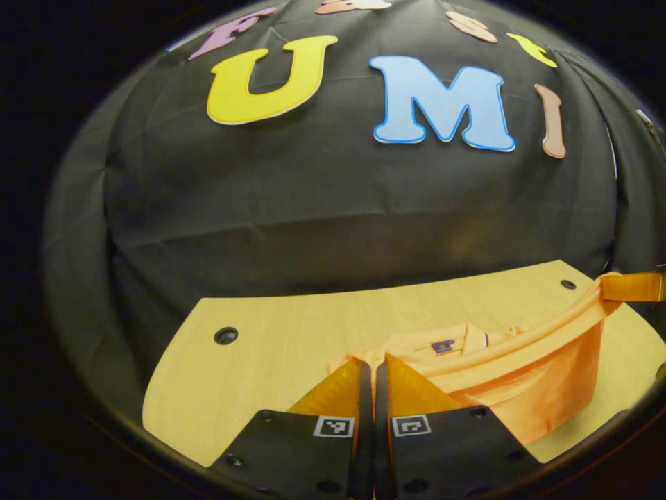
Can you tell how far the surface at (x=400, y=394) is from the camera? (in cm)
8.7 cm
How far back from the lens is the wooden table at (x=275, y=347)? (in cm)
35.2 cm
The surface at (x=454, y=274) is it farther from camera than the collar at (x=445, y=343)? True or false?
true
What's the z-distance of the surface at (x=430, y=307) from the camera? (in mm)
402 mm
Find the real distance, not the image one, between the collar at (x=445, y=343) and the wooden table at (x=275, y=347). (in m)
0.292 m
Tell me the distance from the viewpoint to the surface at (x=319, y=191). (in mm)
481 mm
